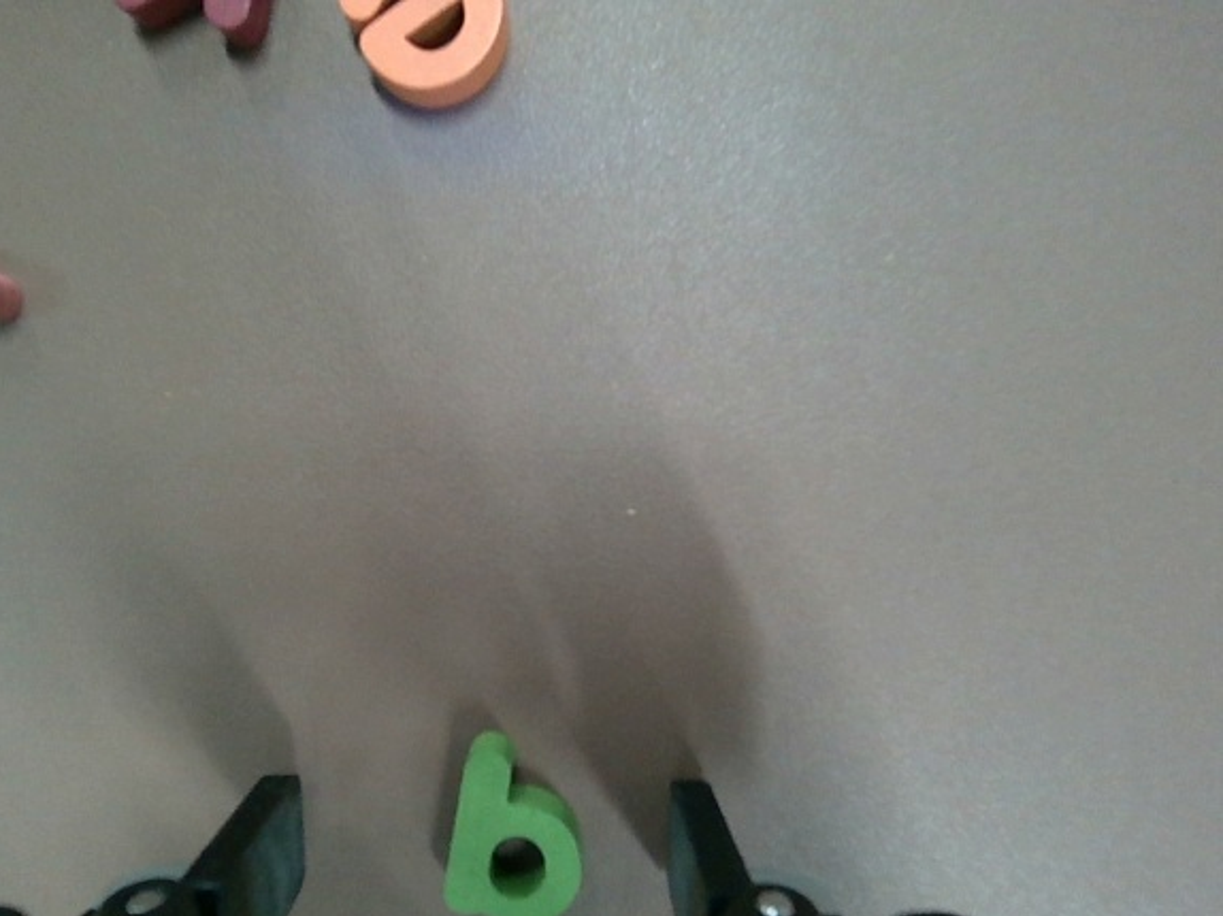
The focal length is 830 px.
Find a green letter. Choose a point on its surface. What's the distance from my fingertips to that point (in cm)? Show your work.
Where the fingertips would meet: at (492, 814), depth ~ 16.4 cm
Green letter: at (508, 833), depth ~ 14.7 cm
Forward = object depth - fingertip depth = 14.7 - 16.4 = -1.7 cm
Right of the fingertips ~ 0.4 cm
Down from the fingertips ~ -0.3 cm
Straight-line distance = sqrt(forward**2 + right**2 + down**2) = sqrt((-1.7)**2 + 0.4**2 + (-0.3)**2) = 1.8 cm
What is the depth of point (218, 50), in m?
0.14
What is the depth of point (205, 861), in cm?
12.3
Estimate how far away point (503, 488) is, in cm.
14.7
